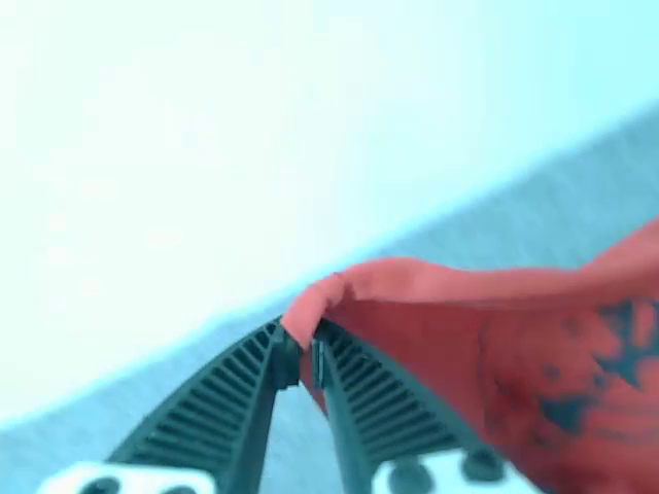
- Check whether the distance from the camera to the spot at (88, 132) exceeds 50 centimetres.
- no
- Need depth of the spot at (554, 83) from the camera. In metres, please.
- approximately 0.487 metres
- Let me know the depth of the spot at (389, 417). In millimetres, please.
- approximately 92 millimetres
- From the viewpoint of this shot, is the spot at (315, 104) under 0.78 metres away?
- yes
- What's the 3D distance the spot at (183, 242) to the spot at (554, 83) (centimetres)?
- approximately 42.8 centimetres
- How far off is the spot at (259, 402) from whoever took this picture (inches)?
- approximately 4.0 inches
